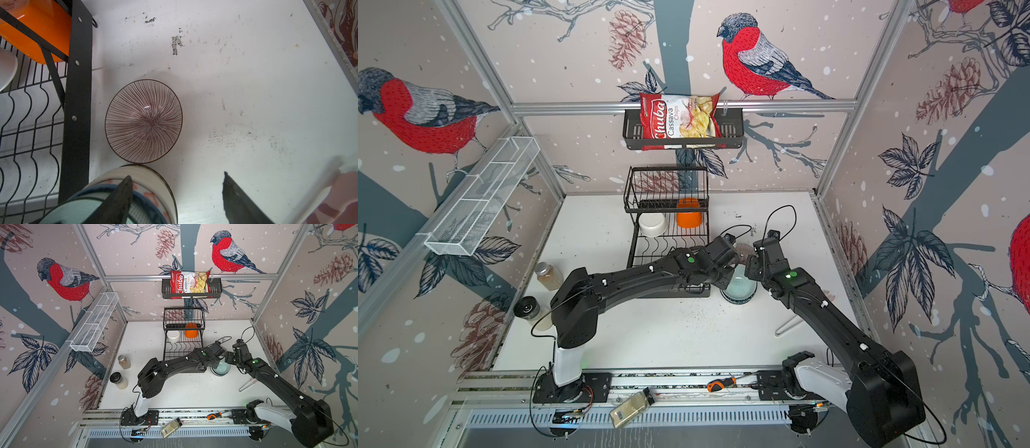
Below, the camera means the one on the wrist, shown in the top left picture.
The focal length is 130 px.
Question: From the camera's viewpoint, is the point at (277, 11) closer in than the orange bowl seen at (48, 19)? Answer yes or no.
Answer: no

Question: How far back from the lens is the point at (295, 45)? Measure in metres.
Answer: About 0.245 m from the camera.

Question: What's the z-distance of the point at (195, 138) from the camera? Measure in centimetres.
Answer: 22.2 cm or so.

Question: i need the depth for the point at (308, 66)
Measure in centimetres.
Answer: It's roughly 23.3 cm from the lens.

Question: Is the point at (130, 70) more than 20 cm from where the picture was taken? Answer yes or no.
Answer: yes

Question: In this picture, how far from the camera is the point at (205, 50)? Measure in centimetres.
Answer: Estimated at 26.4 cm.

